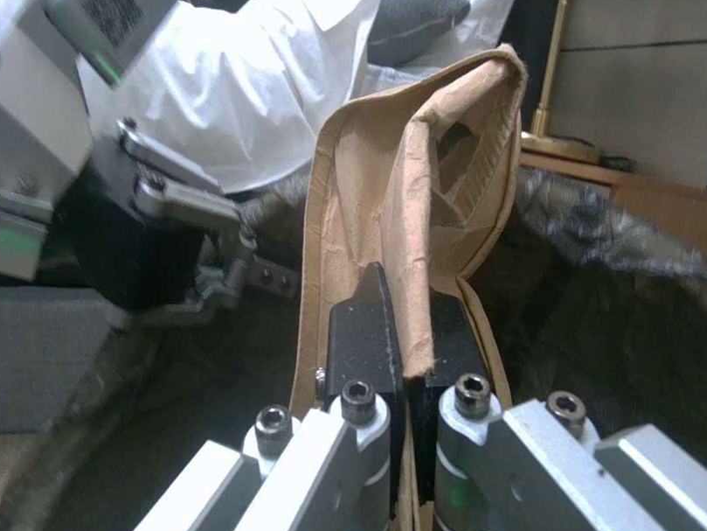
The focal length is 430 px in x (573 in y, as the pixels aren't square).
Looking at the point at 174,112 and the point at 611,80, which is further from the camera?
the point at 611,80

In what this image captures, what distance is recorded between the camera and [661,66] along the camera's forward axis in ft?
2.54

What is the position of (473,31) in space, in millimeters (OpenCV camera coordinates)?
(254, -372, 913)

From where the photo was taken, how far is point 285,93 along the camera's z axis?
656 mm

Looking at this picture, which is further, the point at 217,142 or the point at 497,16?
the point at 497,16

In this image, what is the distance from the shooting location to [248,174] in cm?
67.4

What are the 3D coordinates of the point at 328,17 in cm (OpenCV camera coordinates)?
(-3.9, -28.7, 66.2)

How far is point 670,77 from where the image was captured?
2.486ft

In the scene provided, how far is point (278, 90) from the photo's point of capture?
0.66 metres

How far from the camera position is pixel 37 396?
645mm

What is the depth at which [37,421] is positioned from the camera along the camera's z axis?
0.65 m

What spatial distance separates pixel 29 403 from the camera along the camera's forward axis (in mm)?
642

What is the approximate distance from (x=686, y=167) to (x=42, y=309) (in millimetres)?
1063

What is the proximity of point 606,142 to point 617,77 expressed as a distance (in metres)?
0.09

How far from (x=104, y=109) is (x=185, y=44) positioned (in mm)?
136

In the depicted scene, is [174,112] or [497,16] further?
[497,16]

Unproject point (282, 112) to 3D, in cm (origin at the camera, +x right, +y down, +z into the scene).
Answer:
(-11.0, -17.7, 66.0)

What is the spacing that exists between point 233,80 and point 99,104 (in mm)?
185

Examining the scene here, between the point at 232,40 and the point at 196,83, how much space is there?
0.256 feet

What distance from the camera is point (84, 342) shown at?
0.65 metres

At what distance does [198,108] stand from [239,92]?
0.06m
